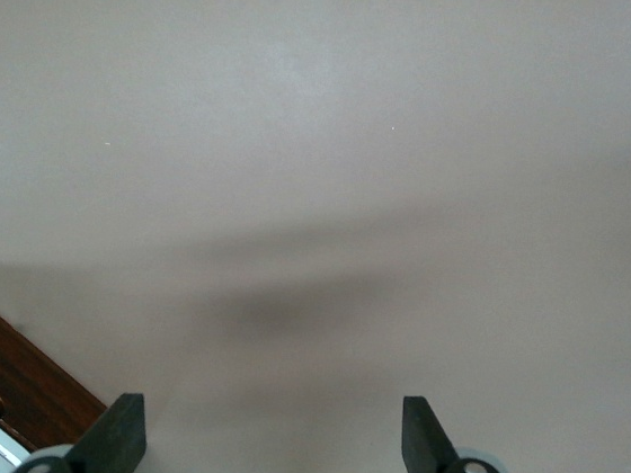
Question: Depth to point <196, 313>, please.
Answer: Point <196, 313> sits about 55.6 centimetres away.

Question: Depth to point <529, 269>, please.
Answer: Point <529, 269> sits about 55.5 centimetres away.

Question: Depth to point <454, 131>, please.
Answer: Point <454, 131> sits about 51.0 centimetres away.

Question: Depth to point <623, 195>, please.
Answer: Point <623, 195> sits about 53.7 centimetres away.

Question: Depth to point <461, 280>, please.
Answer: Point <461, 280> sits about 55.4 centimetres away.

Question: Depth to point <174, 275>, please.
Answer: Point <174, 275> sits about 54.2 centimetres away.

